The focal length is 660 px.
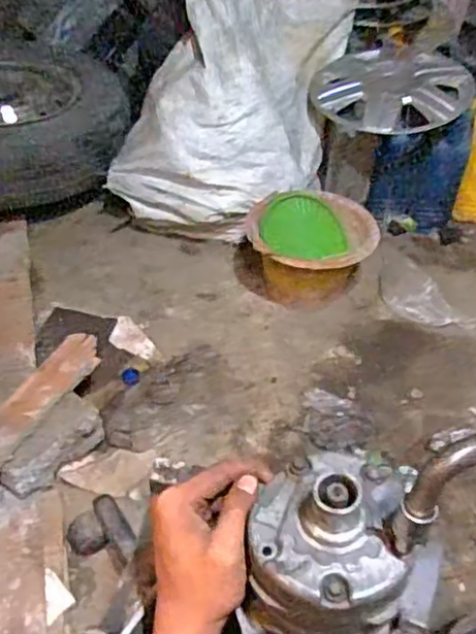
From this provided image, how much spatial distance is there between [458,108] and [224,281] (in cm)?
60.0

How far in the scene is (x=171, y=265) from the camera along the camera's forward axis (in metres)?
1.360

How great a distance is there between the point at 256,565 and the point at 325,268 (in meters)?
0.854

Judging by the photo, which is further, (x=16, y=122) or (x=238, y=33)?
(x=16, y=122)

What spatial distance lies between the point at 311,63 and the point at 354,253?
48.2cm

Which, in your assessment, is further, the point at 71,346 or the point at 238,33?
the point at 238,33

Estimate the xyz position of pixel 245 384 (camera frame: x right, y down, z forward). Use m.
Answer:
(0.013, 0.117, 1.158)

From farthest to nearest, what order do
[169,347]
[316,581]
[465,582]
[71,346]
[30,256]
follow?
[30,256], [169,347], [71,346], [465,582], [316,581]

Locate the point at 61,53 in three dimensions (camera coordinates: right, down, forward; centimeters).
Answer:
(-40.5, -60.7, 154.6)

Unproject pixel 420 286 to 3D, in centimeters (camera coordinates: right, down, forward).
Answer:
(37.9, -6.4, 137.3)

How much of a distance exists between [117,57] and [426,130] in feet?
2.415

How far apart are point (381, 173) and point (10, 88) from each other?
834mm

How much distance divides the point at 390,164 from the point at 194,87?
0.462 metres

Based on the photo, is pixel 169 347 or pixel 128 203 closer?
pixel 169 347

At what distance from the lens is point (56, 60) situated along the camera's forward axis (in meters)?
1.537

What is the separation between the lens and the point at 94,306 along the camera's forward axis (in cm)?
130.4

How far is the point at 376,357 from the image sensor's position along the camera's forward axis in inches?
48.70

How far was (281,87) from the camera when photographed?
54.59 inches

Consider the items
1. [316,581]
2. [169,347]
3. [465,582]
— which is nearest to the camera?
[316,581]

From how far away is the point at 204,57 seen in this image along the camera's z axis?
1.303 metres

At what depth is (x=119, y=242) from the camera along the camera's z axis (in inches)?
55.62

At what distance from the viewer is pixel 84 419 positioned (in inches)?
39.35

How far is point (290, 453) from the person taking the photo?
109.4 cm
